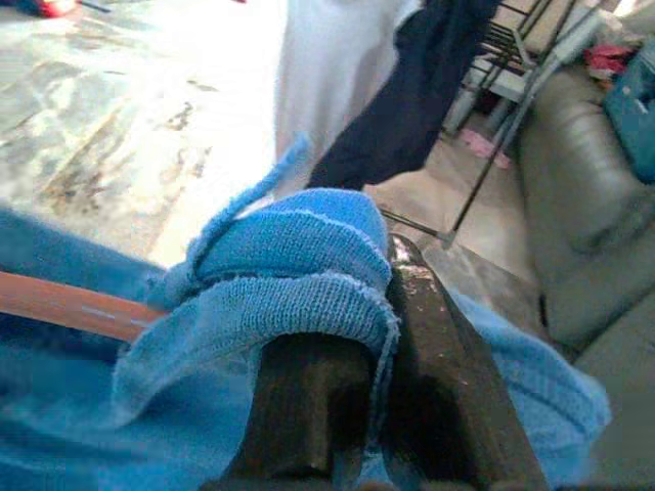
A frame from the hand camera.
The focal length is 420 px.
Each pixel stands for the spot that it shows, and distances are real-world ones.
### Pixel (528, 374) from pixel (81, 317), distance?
around 10.4 cm

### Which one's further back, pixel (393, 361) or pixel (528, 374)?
pixel (528, 374)

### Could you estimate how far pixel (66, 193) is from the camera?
around 100.1 cm

